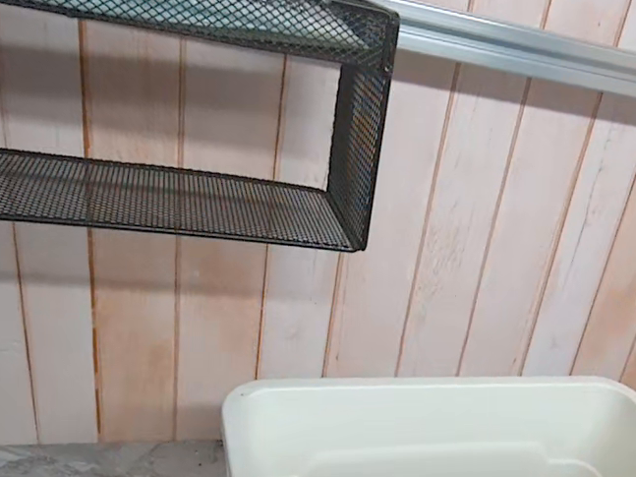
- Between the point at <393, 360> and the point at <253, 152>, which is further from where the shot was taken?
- The point at <393, 360>.
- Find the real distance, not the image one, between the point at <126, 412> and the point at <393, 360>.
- Approx. 258mm.
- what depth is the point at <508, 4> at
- Approx. 569mm.
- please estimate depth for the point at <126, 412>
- Approx. 619mm.
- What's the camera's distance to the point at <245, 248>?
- Approx. 593mm.
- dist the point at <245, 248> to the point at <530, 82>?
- Approx. 282mm.
